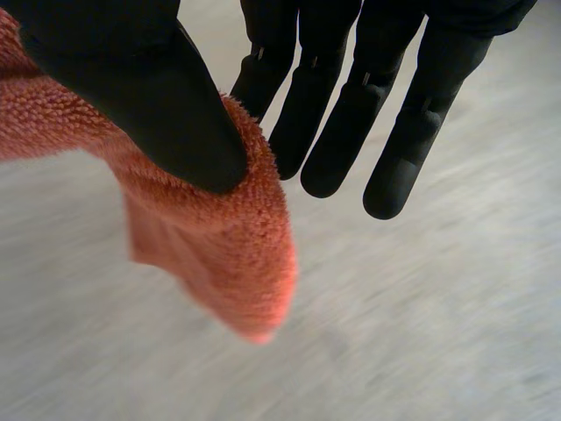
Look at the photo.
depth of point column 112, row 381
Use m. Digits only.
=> 0.433
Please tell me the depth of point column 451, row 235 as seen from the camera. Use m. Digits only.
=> 0.606
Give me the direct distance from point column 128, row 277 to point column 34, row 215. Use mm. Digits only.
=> 169
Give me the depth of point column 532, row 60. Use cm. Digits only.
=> 87.7
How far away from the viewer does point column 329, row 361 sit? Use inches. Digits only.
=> 19.0
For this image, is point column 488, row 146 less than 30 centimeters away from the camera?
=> No.
